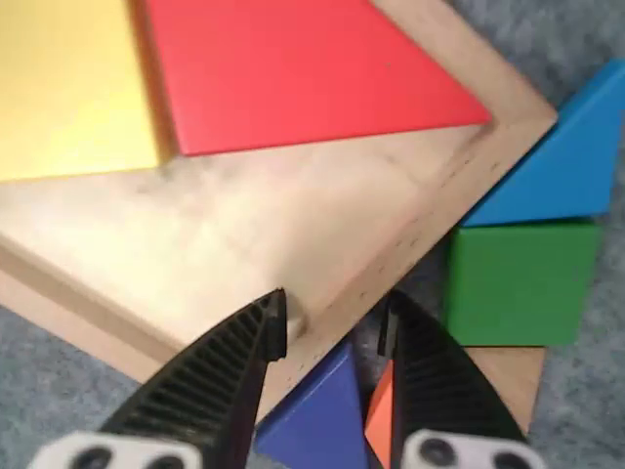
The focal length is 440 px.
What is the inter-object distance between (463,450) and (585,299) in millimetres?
74

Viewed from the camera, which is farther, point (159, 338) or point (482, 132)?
point (159, 338)

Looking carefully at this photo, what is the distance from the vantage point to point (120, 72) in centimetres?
9.4

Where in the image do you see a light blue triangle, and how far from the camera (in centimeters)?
(557,157), 10.1 centimeters

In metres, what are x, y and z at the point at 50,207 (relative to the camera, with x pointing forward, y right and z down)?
(0.116, -0.067, -0.006)

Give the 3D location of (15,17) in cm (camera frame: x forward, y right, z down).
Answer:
(9.0, -6.0, -4.3)

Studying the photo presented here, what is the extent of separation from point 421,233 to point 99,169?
0.253 ft

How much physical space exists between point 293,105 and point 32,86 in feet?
0.18

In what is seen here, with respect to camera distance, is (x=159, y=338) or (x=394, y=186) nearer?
(x=394, y=186)

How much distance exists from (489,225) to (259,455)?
0.11m

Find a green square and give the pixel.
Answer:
(518, 283)

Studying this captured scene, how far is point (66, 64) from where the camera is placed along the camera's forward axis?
94 millimetres

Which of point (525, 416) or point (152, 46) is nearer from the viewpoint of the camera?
point (152, 46)

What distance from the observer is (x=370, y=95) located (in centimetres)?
9.6

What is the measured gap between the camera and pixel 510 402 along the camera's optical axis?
0.443 feet

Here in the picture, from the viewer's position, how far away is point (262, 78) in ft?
0.31

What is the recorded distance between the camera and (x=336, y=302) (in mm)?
121

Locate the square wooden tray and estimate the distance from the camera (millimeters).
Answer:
[508, 117], 97 millimeters

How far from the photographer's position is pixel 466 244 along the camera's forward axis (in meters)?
0.11

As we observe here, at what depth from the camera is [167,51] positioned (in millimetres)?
93
